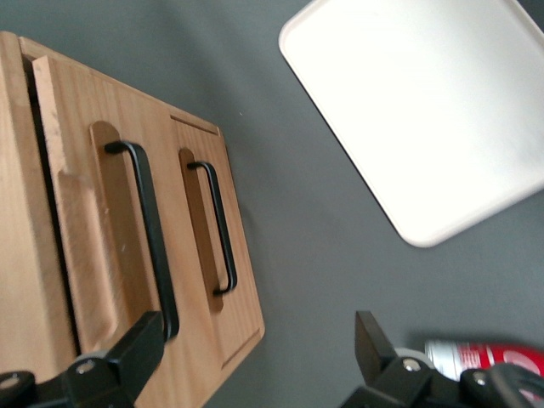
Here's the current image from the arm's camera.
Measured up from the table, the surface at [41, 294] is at 12.8 inches.
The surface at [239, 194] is 0.0 inches above the table.
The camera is 19.0 inches above the table.
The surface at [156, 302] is 9.7 inches above the table.
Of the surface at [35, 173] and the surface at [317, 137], the surface at [35, 173] is higher.
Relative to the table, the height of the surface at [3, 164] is 12.7 inches.
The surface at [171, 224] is 7.8 inches above the table.
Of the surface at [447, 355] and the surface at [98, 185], the surface at [447, 355] is lower.
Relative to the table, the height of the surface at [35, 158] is 12.3 inches.
